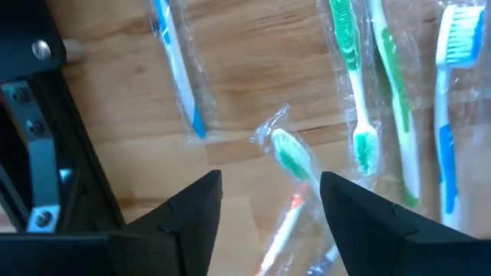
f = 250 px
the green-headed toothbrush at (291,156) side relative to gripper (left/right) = Right.
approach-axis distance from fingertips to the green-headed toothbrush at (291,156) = 3cm.
